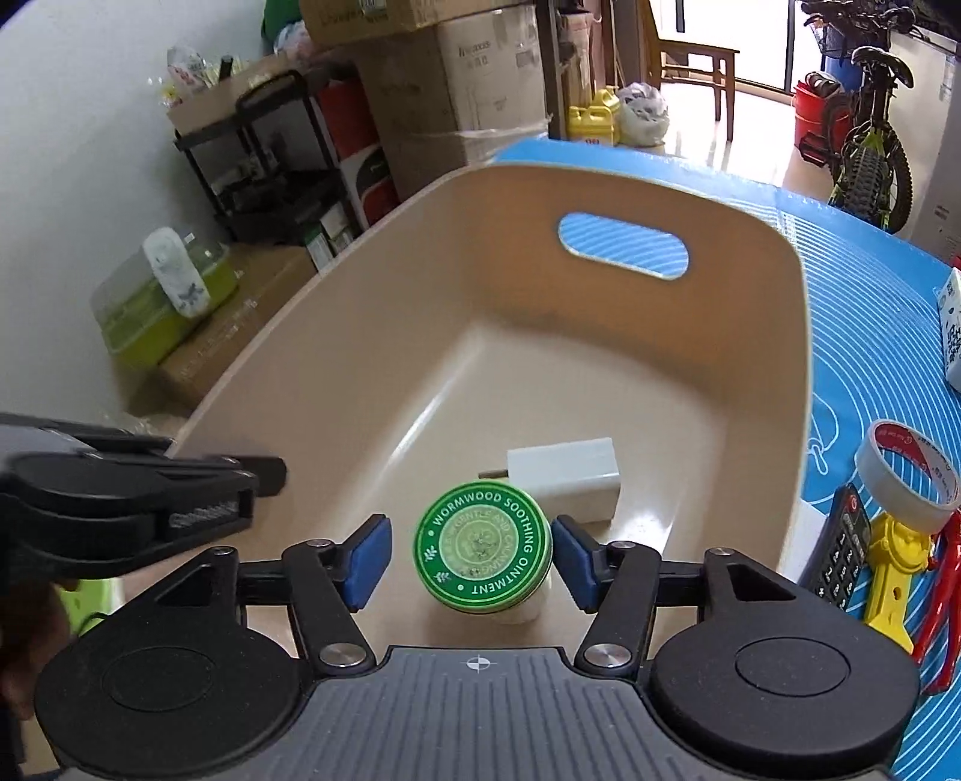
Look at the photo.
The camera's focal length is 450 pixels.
What would you say the width of the round green-lidded ointment tin at pixel column 482, row 540 is? Tell me briefly. -> My estimate is 47 mm.
From where this photo was taken, how far away is the round green-lidded ointment tin at pixel column 482, row 540? Tell me briefly. -> The camera is 150 mm from the round green-lidded ointment tin at pixel column 482, row 540.
Tell me the distance between the round green-lidded ointment tin at pixel column 482, row 540 and the white charger at pixel column 572, row 478. Tell me briefly. -> I get 61 mm.
